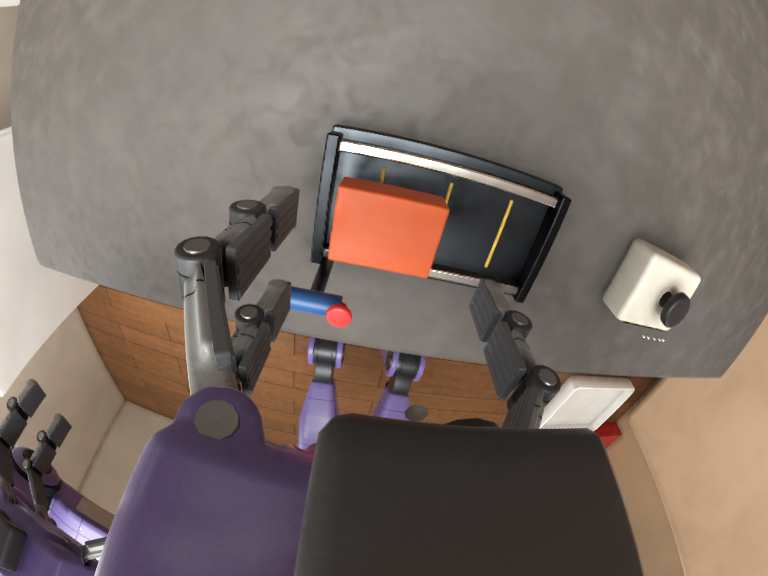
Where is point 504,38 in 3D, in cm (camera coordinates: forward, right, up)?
(19.2, 10.3, 21.4)

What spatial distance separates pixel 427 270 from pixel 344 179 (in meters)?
0.094

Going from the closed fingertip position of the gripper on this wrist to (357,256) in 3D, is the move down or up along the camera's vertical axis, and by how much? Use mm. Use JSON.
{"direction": "up", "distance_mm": 23}

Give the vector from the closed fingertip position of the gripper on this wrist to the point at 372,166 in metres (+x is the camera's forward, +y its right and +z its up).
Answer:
(0.098, -0.011, 0.103)

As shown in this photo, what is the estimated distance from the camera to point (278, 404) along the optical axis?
1723 millimetres

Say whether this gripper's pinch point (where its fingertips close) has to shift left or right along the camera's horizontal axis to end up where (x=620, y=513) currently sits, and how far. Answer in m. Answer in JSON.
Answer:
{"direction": "right", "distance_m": 0.022}

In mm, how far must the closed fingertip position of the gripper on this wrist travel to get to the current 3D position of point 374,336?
233

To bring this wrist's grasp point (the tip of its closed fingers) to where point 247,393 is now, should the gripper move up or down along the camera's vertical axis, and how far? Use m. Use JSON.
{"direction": "down", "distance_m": 0.048}

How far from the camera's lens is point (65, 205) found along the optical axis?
270mm

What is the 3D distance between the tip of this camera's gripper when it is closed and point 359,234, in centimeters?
8.1

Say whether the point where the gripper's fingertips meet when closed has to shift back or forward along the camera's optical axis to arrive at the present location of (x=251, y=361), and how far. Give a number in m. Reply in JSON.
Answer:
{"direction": "back", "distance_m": 0.035}

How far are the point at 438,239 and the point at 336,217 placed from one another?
7.6 cm

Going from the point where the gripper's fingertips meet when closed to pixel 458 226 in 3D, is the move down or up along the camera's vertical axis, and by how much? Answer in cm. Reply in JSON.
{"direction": "up", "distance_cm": 5.7}

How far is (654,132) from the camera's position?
0.712 feet

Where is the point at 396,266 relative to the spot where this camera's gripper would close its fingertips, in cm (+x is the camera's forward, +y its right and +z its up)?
(8.4, 0.9, 1.6)

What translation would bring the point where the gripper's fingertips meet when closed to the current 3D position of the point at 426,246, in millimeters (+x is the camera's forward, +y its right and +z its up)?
(74, 31, 30)

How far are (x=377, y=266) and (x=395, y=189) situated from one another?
0.060m

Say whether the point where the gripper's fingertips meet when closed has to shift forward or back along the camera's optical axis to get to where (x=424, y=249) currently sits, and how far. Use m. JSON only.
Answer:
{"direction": "forward", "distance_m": 0.075}

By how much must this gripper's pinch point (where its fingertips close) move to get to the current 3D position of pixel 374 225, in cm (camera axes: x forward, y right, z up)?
(6.5, -0.8, 4.4)

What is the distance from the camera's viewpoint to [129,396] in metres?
1.909
